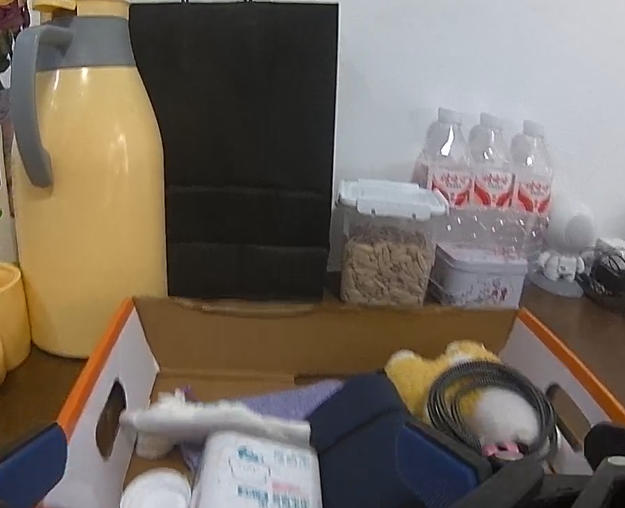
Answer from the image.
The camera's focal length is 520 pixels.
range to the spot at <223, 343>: 40.2 cm.
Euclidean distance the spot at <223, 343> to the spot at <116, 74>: 23.9 cm.
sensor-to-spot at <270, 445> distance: 25.7 cm.
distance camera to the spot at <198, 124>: 52.4 cm.
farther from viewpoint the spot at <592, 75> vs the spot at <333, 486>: The spot at <592, 75>.
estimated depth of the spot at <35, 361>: 40.4 cm.
